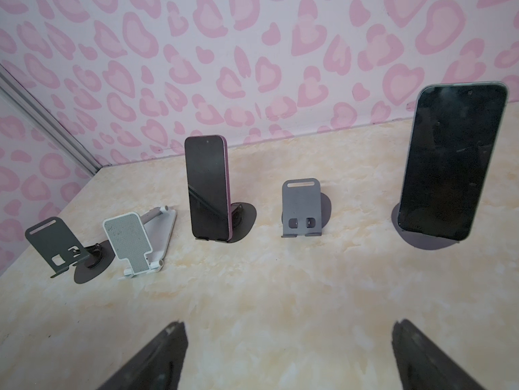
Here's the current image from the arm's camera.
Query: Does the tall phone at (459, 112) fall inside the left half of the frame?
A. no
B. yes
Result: A
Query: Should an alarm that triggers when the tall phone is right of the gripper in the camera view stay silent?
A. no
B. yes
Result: A
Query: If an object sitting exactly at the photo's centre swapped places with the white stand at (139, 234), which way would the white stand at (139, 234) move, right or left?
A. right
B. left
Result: A
